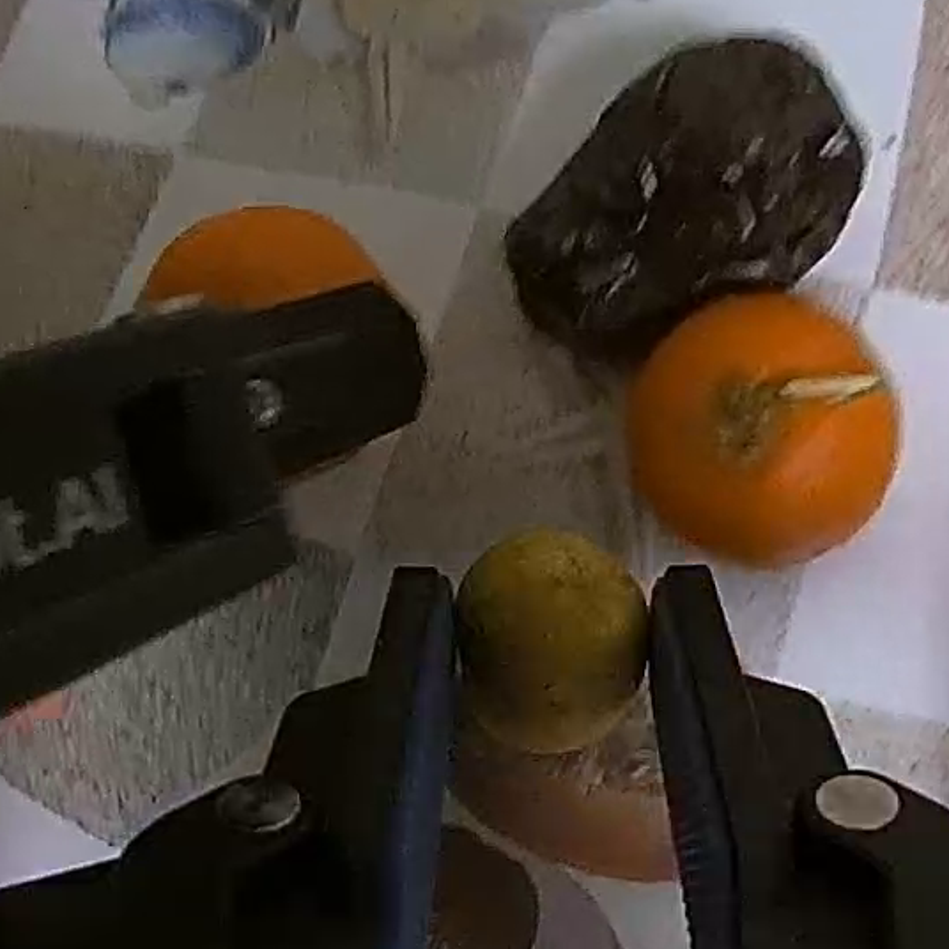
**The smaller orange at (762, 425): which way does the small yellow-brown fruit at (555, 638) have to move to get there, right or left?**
right

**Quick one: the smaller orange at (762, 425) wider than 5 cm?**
no

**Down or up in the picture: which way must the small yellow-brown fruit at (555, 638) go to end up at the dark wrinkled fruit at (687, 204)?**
up

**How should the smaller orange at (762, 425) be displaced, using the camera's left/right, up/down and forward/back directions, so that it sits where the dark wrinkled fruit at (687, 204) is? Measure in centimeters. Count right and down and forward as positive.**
(-0.6, -2.9, 1.9)

